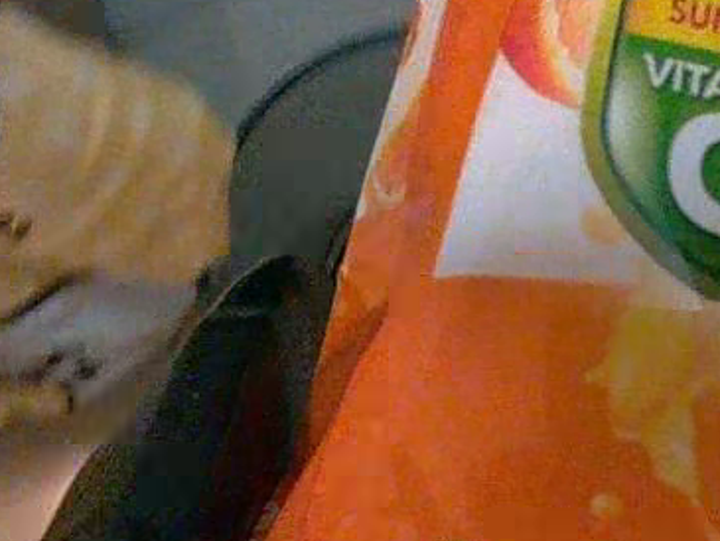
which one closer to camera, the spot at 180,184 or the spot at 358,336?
the spot at 358,336
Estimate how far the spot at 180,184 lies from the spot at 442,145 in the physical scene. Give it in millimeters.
317 millimeters
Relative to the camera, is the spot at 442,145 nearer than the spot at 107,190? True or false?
true
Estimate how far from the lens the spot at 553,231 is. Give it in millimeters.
56 millimeters
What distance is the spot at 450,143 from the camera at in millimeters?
60 millimeters
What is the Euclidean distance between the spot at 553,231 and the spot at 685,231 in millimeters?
10 millimeters
